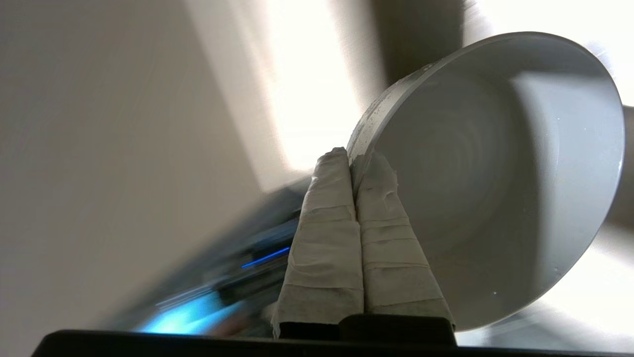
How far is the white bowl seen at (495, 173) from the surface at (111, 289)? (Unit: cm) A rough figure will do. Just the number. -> 47
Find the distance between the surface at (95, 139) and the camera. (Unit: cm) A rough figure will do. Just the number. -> 35
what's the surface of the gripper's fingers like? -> they look wrapped in pale tape with creases running across them.
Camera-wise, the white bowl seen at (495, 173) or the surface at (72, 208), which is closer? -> white bowl seen at (495, 173)
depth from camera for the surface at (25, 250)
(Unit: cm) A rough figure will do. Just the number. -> 34
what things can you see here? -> a bowl, gripper fingers, a blurry background with a blue glow
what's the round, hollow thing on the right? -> it's a plain white or light grey bowl.
